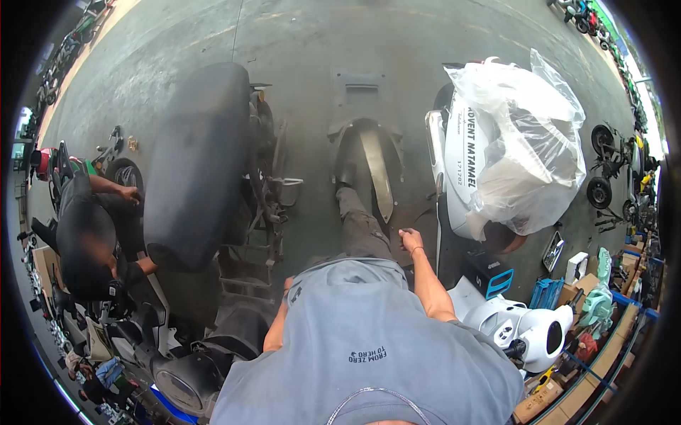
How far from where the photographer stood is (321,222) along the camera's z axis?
1317 millimetres

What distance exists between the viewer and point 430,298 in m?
0.455

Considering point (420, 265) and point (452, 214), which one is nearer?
point (420, 265)

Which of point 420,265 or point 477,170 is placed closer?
point 420,265

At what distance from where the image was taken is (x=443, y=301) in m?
0.434

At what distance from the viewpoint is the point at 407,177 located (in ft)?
4.677

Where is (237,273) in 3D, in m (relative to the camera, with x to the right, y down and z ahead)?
(-0.635, 0.382, 1.191)

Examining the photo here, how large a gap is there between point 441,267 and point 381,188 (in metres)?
0.620

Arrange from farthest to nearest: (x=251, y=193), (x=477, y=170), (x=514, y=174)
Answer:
1. (x=251, y=193)
2. (x=477, y=170)
3. (x=514, y=174)

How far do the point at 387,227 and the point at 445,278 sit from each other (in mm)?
505

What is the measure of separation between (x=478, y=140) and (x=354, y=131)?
2.675 ft

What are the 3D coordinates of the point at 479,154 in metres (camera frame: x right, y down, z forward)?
(0.523, -0.215, 0.692)

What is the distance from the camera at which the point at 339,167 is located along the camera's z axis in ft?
4.266

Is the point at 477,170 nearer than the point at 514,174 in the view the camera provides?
No

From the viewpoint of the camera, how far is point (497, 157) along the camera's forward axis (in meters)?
0.528

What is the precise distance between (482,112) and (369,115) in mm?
879

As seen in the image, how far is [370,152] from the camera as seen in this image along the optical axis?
4.448 ft

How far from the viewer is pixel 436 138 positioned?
1071 mm

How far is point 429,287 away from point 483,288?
0.709 metres

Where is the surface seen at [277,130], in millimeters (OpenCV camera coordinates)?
(-315, -399, 998)

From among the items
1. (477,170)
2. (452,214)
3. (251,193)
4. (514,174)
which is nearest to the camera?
(514,174)

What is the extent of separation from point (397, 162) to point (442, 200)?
0.486 m

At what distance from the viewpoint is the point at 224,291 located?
3.553 ft
